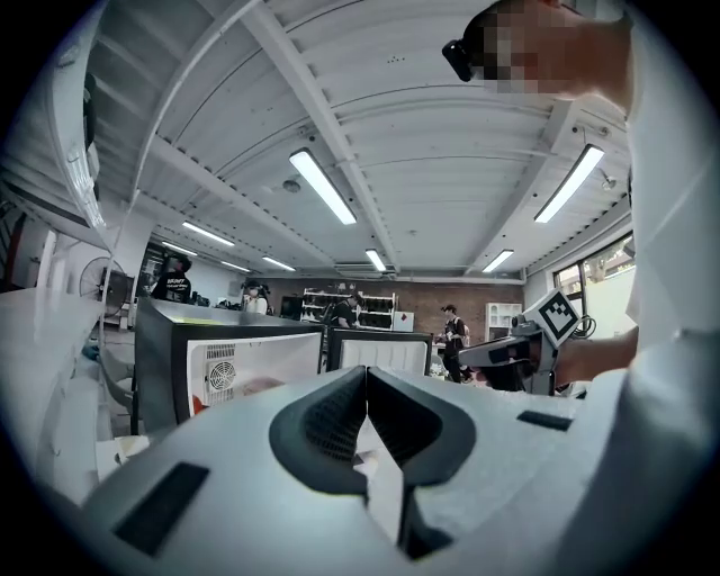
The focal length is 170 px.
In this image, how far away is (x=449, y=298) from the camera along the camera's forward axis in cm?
445.4

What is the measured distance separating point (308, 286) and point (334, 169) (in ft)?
12.595

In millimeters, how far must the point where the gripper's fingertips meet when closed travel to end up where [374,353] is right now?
476

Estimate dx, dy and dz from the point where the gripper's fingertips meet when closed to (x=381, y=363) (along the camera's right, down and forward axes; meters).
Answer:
(0.058, 0.222, 0.444)

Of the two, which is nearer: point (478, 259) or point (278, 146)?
point (278, 146)

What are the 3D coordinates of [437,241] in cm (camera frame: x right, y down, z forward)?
(147.2, -86.5, 316.5)

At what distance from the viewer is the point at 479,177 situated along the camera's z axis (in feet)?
4.932

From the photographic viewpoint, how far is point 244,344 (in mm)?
452

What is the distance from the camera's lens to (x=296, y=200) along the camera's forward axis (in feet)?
7.871

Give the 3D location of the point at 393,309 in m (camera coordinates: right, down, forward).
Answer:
(0.836, 0.700, 4.616)

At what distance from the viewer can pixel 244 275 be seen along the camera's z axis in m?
5.033

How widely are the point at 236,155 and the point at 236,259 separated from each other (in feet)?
12.872

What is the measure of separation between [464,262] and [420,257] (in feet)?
3.926

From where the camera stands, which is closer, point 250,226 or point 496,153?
point 496,153

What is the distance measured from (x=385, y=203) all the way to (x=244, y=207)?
2.290 meters

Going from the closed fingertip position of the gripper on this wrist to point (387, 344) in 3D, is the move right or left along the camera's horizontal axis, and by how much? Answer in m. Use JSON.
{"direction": "right", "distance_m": 0.078}

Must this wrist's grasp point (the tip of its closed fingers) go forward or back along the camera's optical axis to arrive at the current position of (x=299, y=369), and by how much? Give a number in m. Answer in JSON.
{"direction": "forward", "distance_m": 0.382}

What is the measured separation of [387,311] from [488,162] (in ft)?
12.989

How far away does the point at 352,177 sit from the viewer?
64.02 inches

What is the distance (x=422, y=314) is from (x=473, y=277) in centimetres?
177.2

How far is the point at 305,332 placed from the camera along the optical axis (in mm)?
431

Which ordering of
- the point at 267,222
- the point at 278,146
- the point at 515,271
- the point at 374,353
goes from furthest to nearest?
the point at 515,271, the point at 267,222, the point at 278,146, the point at 374,353

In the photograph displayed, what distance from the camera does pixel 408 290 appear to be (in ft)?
15.493

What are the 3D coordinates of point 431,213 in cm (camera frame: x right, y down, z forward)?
(103.2, -108.1, 235.0)

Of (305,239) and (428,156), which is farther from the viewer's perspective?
(305,239)

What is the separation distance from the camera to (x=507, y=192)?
158.2 cm

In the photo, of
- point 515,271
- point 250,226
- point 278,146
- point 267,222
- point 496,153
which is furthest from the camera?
point 515,271
